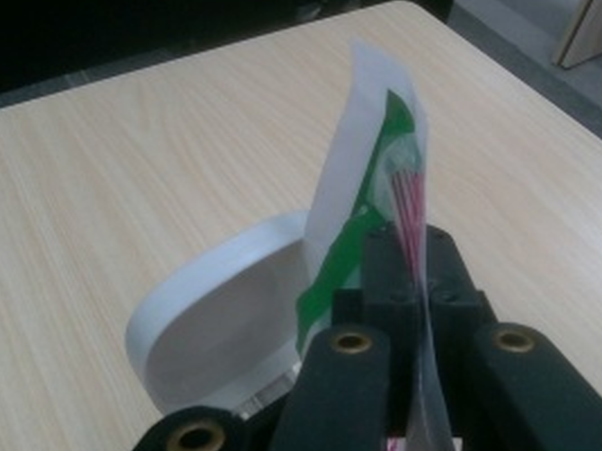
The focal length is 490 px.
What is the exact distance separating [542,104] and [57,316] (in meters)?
0.457

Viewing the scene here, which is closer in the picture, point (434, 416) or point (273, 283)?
point (434, 416)

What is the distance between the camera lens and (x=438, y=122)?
44.5 centimetres

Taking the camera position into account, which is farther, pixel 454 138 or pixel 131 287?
pixel 454 138

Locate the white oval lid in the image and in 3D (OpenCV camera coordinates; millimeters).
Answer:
(215, 319), at (-24, 26, 141)

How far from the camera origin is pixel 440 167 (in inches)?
16.11

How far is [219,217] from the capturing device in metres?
0.369

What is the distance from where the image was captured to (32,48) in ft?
2.098

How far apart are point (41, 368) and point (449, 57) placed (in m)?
0.457

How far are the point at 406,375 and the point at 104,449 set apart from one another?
0.248m

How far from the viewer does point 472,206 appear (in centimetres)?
38.4

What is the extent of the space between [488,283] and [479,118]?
18.5 cm

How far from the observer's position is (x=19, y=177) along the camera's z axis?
15.19 inches

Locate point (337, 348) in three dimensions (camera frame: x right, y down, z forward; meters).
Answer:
(0.005, 0.018, 0.070)

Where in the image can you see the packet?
(375, 170)

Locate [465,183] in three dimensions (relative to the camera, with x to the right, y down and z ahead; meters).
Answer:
(0.139, -0.035, 0.399)

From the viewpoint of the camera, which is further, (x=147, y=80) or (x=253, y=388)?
(x=147, y=80)

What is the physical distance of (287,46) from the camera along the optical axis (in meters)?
0.505

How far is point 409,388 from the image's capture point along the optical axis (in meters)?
0.079
